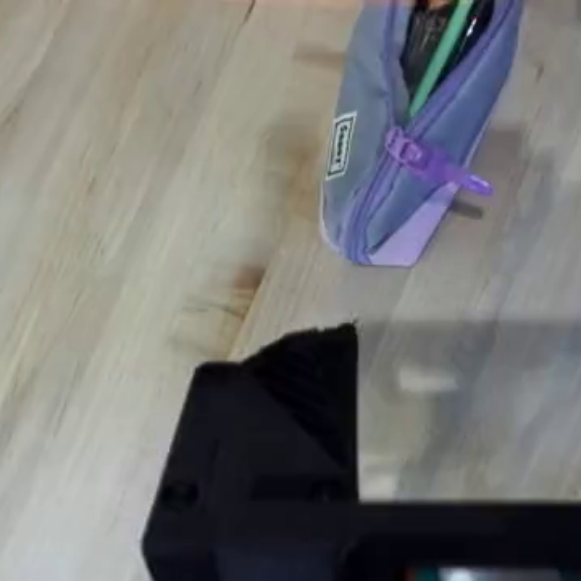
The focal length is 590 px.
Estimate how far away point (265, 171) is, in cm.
41.2
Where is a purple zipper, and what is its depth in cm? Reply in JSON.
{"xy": [365, 208], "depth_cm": 32.0}
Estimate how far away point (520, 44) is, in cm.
40.2
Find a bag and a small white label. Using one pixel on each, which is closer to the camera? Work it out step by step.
Bag: pixel (397, 175), depth ≈ 31.2 cm
Small white label: pixel (342, 128), depth ≈ 35.4 cm
Depths: 31.2 < 35.4
Closer to the camera: bag
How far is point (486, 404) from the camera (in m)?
0.375
